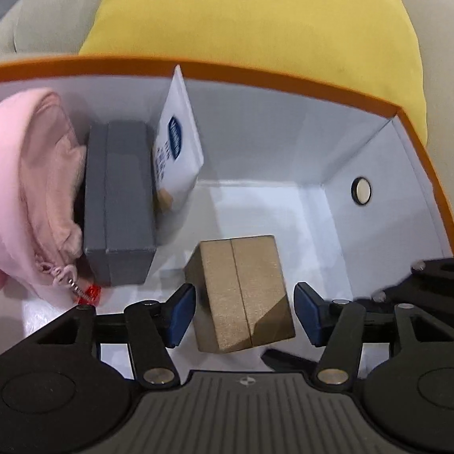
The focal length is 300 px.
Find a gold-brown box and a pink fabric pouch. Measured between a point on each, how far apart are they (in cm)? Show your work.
Gold-brown box: pixel (242, 292), depth ≈ 13.0 cm
Pink fabric pouch: pixel (26, 188), depth ≈ 8.5 cm
Offset across the image ≈ 8.8 cm
Depth offset = 13.0 - 8.5 = 4.5 cm
Total distance = √(offset across the image² + depth offset²) = √(8.8² + 4.5²) = 9.9 cm
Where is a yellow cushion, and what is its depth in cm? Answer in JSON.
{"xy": [256, 9], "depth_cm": 23.3}
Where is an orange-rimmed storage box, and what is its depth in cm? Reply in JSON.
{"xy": [245, 73], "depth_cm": 14.3}
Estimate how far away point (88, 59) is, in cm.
11.1
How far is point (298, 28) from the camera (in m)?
0.249
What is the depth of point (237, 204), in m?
0.231
